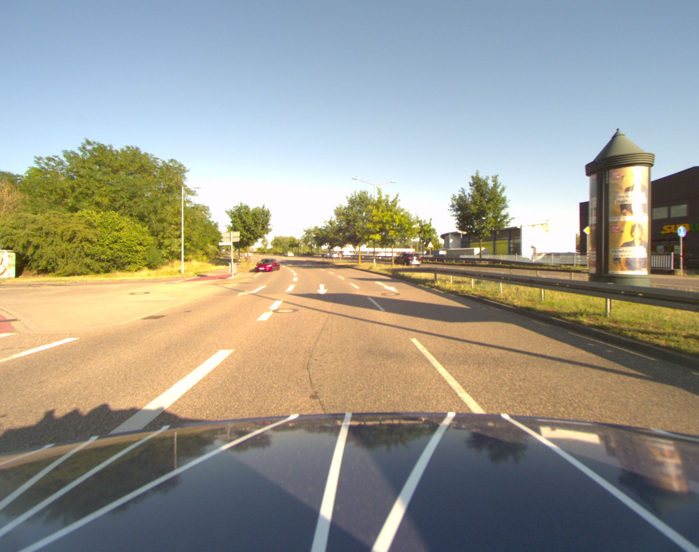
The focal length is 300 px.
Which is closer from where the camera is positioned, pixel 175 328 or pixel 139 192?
pixel 175 328

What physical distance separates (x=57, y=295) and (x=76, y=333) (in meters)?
9.58

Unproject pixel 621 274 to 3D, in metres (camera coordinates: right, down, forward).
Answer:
(8.63, -0.04, 9.65)

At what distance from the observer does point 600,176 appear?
9865 mm

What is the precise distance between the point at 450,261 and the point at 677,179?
20.4 metres

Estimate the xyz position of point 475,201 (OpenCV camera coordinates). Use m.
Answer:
(13.07, -7.77, 31.08)

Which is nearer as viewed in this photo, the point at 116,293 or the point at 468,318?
the point at 468,318

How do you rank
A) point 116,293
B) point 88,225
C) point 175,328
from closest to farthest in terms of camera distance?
point 175,328, point 116,293, point 88,225

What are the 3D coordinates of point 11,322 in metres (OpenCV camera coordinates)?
(-9.29, 1.28, 8.44)

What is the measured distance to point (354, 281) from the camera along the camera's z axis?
19752mm

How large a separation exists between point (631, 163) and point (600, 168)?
2.41 ft

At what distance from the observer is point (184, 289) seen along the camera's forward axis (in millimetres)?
16265

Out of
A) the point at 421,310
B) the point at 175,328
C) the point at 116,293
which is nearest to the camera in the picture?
the point at 175,328

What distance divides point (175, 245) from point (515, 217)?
123ft

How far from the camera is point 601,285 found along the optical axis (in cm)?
998

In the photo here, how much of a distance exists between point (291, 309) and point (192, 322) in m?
2.98

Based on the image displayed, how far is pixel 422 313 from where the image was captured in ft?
29.5

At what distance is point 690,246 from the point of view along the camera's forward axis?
80.5 ft

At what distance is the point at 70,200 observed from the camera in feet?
110

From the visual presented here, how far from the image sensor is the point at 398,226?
3002 centimetres

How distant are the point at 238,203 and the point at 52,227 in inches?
703

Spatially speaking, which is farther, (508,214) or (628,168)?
(508,214)

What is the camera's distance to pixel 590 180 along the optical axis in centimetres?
1046
